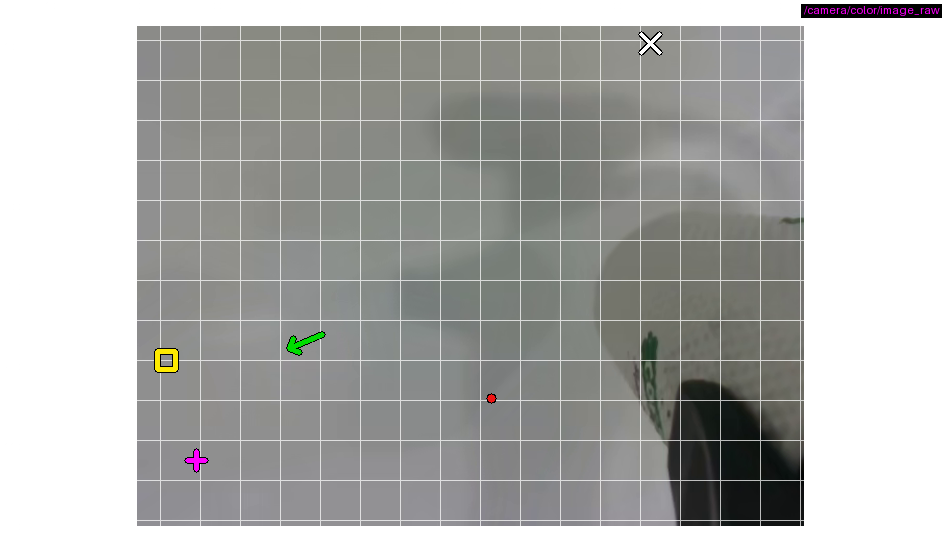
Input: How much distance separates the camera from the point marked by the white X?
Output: 307 millimetres
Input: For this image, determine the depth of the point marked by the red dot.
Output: 338 millimetres
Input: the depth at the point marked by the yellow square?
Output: 355 millimetres
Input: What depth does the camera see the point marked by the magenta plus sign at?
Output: 360 millimetres
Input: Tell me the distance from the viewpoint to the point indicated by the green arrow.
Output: 347 millimetres
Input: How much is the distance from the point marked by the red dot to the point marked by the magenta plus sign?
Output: 170 millimetres
